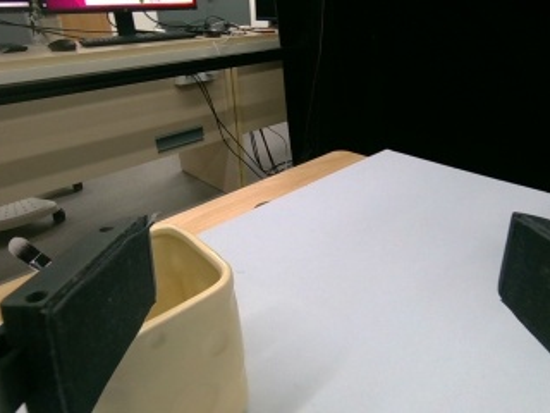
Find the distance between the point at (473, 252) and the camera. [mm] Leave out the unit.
370

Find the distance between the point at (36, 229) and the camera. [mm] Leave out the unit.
1682

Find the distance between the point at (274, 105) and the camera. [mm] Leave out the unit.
1798

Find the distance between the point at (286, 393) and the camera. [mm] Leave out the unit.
247

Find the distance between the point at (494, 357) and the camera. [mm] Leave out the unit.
261

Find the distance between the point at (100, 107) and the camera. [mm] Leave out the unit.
1306

